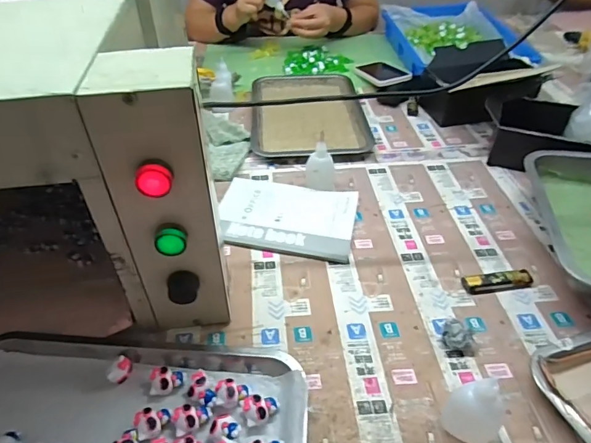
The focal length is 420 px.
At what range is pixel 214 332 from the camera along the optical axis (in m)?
0.462

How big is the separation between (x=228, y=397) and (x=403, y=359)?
185 millimetres

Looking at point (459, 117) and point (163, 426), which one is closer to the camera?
point (163, 426)

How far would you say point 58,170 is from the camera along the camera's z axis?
313 mm

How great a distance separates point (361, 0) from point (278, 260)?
852 millimetres

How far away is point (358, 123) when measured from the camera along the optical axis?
2.538 ft

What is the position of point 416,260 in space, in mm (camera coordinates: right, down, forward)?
(154, 50, 550)

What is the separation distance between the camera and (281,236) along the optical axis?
1.856ft

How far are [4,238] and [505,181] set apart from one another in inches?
28.54

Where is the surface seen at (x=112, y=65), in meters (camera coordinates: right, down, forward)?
(-0.140, -0.119, 0.313)

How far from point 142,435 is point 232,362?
110 millimetres

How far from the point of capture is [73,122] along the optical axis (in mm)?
292

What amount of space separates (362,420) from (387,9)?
0.971 metres

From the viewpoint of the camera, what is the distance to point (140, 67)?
310 mm

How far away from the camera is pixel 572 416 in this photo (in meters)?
0.387

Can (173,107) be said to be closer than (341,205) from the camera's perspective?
Yes

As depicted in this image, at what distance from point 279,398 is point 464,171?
465 mm

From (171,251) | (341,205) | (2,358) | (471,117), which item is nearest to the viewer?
(171,251)

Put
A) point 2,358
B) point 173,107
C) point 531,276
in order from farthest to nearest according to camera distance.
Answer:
point 531,276 → point 2,358 → point 173,107

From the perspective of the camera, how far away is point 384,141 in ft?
2.466

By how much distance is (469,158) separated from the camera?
0.706 m

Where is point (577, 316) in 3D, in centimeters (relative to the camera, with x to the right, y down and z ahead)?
(30.9, 10.4, 48.6)
